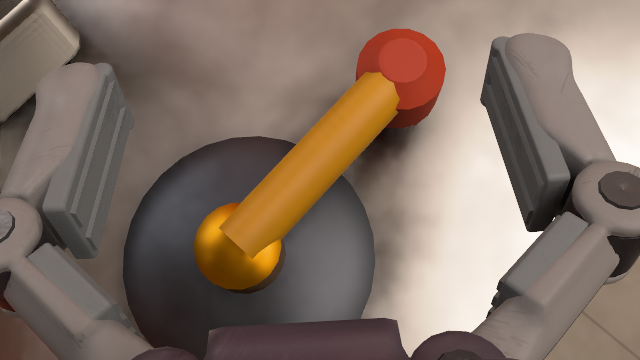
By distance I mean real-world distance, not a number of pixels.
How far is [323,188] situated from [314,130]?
0.019 meters

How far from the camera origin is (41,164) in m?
0.096

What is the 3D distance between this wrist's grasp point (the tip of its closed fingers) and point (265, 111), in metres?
0.126

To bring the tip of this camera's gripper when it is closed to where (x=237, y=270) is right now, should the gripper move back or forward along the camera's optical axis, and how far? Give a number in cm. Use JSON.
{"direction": "forward", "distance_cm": 6.9}

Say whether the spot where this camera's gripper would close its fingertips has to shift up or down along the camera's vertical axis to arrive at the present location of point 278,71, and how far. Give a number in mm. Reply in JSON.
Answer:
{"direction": "up", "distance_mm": 24}

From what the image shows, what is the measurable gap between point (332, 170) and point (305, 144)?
0.47 inches

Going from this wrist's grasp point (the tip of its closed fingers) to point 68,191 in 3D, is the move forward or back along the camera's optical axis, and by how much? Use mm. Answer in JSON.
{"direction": "back", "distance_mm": 25}

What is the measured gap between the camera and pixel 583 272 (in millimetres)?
82

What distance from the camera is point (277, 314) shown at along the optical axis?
0.205 metres

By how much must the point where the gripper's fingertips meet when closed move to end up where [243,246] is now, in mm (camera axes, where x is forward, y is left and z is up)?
(67, 20, -40)

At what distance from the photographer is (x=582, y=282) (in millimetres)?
82

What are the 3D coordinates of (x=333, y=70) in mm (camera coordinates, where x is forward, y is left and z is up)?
(247, -5, 44)

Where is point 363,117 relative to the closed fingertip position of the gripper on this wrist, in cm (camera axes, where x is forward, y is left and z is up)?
(7.7, -1.7, 0.0)

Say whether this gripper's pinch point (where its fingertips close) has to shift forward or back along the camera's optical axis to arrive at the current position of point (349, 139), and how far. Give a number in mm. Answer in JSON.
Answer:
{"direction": "forward", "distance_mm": 76}

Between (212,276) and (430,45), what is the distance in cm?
10.4

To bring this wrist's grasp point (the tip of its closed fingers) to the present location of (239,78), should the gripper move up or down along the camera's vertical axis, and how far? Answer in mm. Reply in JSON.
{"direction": "up", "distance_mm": 21}

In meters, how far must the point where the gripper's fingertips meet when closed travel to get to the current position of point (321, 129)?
0.077

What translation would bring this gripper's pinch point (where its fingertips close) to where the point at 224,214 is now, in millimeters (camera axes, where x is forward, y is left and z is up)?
(75, 27, -31)

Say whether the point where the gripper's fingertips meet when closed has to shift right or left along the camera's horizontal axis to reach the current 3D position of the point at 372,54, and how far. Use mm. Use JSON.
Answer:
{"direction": "right", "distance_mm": 21}

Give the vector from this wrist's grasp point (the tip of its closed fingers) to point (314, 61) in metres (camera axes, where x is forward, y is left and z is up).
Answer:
(0.130, -0.001, 0.028)
